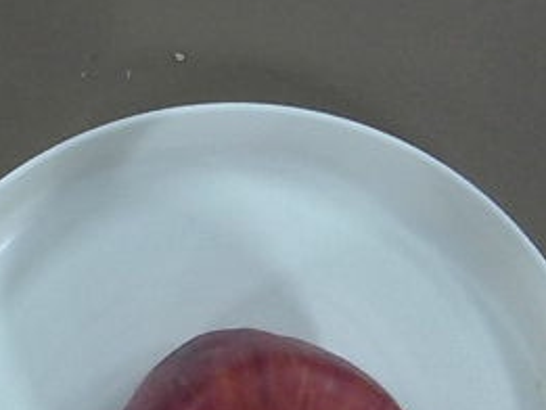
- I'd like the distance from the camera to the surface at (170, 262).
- 24.7 cm
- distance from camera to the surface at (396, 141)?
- 24.4 cm
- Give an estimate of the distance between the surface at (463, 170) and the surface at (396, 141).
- 2.8 cm
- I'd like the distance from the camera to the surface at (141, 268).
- 24.6 cm
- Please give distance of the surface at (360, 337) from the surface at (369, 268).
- 1.8 cm
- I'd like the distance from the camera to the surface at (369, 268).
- 25.5 cm
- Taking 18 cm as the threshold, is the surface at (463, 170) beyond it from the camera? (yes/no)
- yes
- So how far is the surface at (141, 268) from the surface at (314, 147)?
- 5.3 cm
